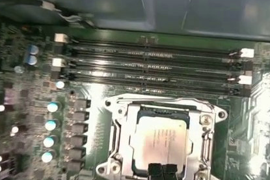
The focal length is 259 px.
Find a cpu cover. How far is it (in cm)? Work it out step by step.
Position in the image: (121, 141)
Edge pixels: (110, 137), (213, 145)
Size in pixels = √((213 − 110)² + (145 − 137)²) = 103 px
Actual size ≈ 8.3 cm
Depth = focal length × actual size ÷ size in pixels = 259 × 8.3 ÷ 103 = 20.9 cm
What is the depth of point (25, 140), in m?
0.222
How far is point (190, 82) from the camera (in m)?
0.213
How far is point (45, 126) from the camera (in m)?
0.221
